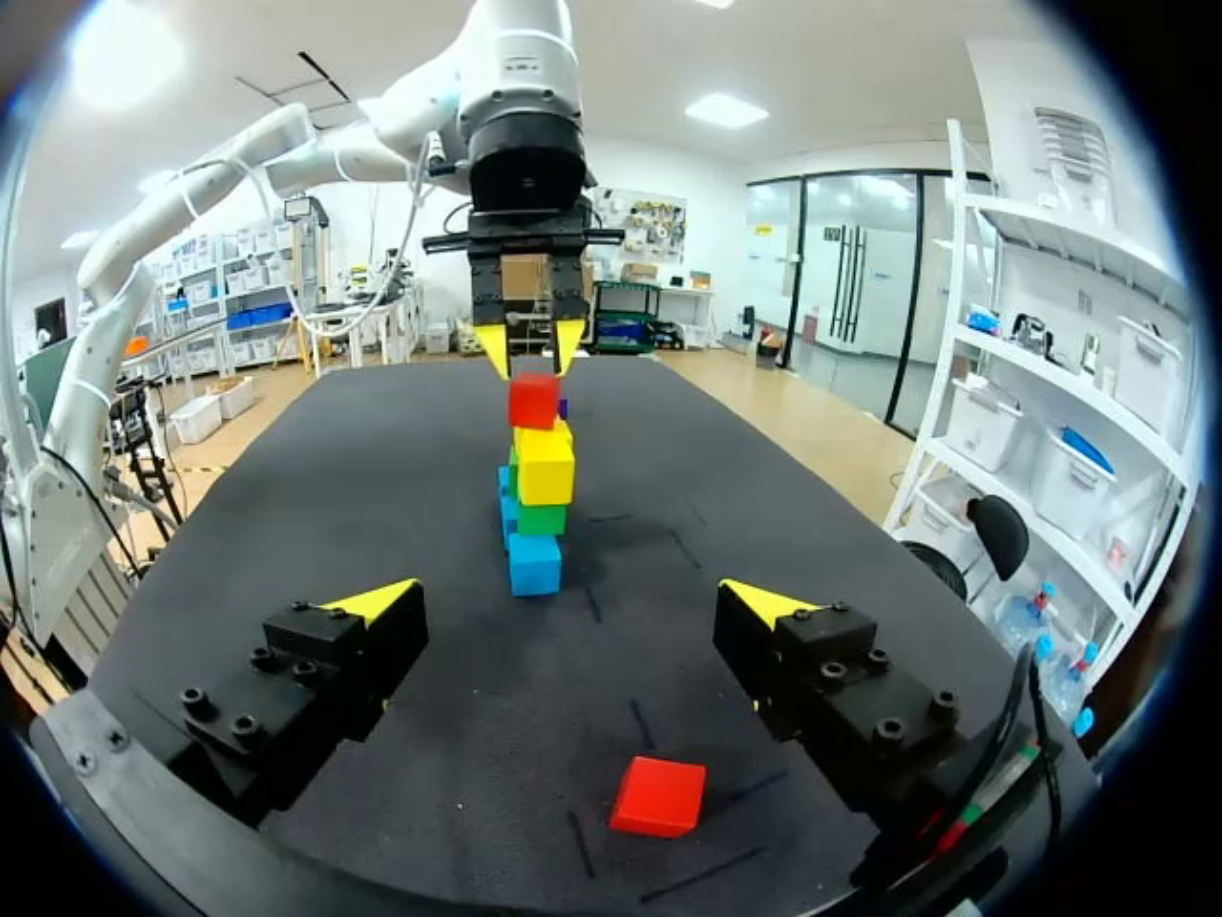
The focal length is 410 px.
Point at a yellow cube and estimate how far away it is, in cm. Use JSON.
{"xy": [545, 449], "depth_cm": 23.7}
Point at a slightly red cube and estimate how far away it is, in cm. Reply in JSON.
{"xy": [531, 392], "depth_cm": 25.0}
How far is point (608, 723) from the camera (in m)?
0.17
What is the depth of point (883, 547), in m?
0.29
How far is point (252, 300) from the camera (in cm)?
324.2
